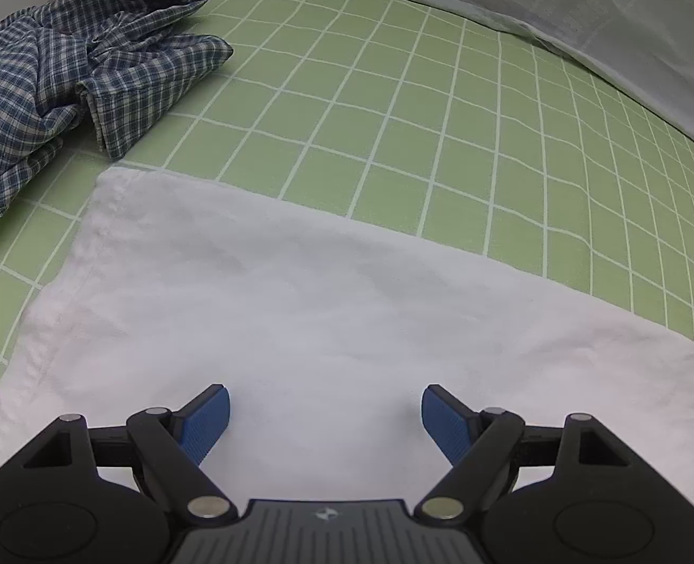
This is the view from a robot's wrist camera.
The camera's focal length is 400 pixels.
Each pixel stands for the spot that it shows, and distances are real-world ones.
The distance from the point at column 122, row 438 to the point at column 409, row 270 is 15.0cm.
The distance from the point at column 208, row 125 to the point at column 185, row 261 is 10.3cm.
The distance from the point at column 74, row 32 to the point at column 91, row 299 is 28.2cm.
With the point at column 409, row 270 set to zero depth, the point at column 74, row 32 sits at 5.0cm.
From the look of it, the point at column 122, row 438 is 8.1cm from the camera.
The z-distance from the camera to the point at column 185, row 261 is 18.6cm.
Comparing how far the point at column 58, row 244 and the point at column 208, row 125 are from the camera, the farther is the point at column 208, row 125.
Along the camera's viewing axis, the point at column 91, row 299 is 17.1cm out.
